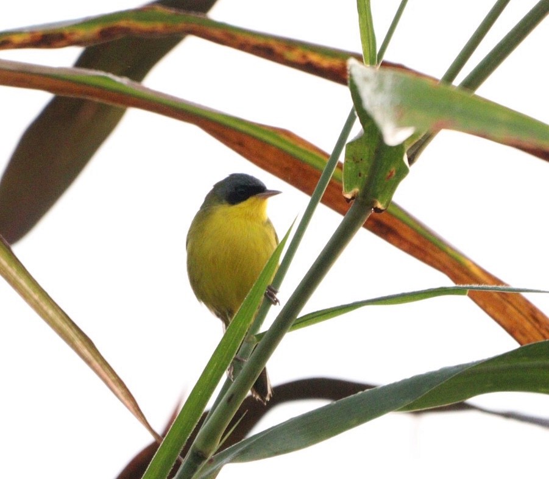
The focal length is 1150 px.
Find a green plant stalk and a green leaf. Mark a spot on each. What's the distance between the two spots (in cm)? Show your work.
Green plant stalk: at (289, 256), depth: about 59.4 cm
Green leaf: at (402, 299), depth: about 62.9 cm
Offset in the image plane: about 6.6 cm
Depth offset = 62.9 - 59.4 = 3.5 cm
Total distance = sqrt(offset in the image plane^2 + depth offset^2) = sqrt(6.6^2 + 3.5^2) = 7.5 cm
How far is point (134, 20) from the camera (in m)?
0.698
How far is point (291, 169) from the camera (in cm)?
71.7
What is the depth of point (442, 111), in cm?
46.2
